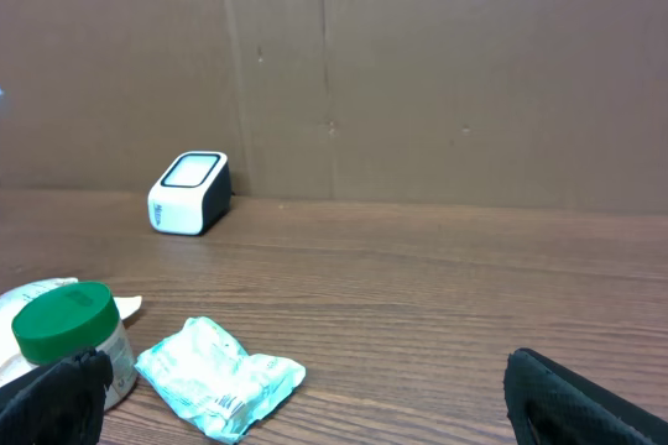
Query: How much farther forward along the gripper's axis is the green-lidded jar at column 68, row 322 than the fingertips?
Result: 5.9 in
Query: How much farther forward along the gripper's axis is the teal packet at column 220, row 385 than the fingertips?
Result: 5.8 in
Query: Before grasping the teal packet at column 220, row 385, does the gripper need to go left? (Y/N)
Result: Y
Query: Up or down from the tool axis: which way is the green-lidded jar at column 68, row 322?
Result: down
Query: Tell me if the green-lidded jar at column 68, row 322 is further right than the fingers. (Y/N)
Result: N
